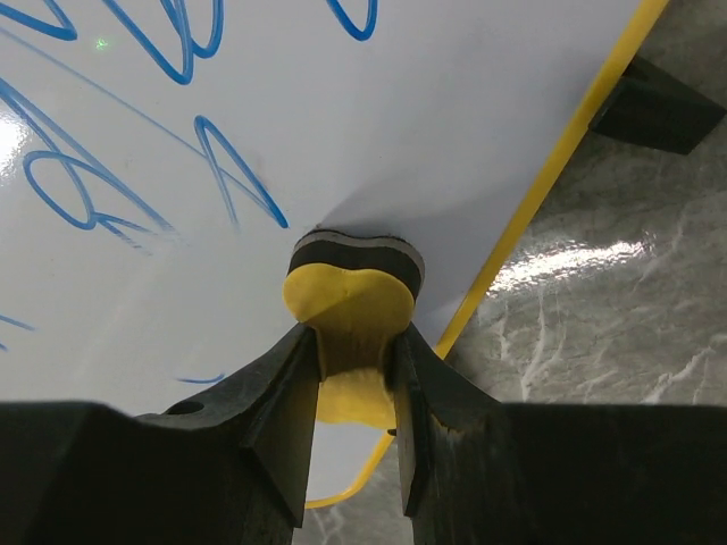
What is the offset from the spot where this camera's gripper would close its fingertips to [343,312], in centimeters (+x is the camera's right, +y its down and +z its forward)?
(-0.3, -0.7, -2.7)

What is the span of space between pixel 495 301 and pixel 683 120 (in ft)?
0.305

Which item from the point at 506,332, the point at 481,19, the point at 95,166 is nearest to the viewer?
the point at 481,19

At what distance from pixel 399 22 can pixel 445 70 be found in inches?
0.62

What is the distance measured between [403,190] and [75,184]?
10.0cm

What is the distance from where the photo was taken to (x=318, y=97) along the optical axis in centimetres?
11.5

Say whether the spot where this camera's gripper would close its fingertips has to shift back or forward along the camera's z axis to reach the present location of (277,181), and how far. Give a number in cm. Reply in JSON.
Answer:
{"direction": "back", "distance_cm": 2.1}

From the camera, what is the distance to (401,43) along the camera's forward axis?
10.7 centimetres

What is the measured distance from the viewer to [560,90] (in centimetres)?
11.0

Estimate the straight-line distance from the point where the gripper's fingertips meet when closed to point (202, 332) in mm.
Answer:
60

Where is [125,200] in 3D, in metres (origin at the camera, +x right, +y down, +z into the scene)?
(-0.076, -0.022, 0.137)

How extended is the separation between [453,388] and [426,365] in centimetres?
1.4

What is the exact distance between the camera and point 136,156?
0.127 m

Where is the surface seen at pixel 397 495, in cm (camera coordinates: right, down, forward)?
(1.6, 14.9, 29.3)

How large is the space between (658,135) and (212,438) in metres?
0.128

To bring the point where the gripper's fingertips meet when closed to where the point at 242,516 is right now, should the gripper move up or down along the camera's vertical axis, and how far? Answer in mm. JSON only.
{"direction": "down", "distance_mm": 18}

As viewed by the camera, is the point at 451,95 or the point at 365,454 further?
the point at 365,454

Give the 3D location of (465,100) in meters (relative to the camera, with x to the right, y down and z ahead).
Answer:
(0.024, -0.043, 0.113)

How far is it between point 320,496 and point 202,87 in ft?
0.668

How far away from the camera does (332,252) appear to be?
0.121m

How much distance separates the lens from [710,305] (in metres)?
0.144

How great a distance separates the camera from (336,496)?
23.2cm

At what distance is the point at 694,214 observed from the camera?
0.135 metres

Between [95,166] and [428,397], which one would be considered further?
[95,166]

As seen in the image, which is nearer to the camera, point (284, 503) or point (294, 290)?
point (284, 503)

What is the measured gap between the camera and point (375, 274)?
11.6 centimetres

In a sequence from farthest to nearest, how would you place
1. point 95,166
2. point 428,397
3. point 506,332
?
point 506,332 → point 95,166 → point 428,397
